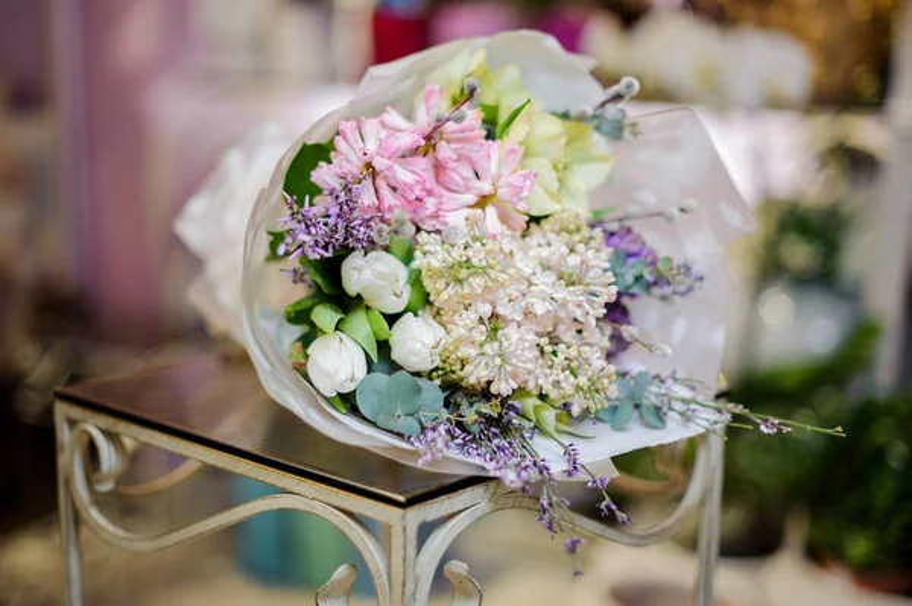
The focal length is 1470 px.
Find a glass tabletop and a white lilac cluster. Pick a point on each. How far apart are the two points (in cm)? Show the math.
Glass tabletop: pixel (256, 429), depth ≈ 99.0 cm
White lilac cluster: pixel (523, 309), depth ≈ 90.4 cm
Offset across the image ≈ 19.4 cm
Depth offset = 99.0 - 90.4 = 8.6 cm
Distance = sqrt(offset across the image^2 + depth offset^2) = sqrt(19.4^2 + 8.6^2) = 21.2 cm
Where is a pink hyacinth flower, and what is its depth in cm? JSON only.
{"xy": [376, 166], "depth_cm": 89.7}
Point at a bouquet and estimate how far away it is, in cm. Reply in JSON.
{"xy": [499, 269], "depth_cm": 89.9}
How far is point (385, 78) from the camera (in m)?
0.956
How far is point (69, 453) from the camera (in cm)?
105.5
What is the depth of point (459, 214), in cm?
92.0
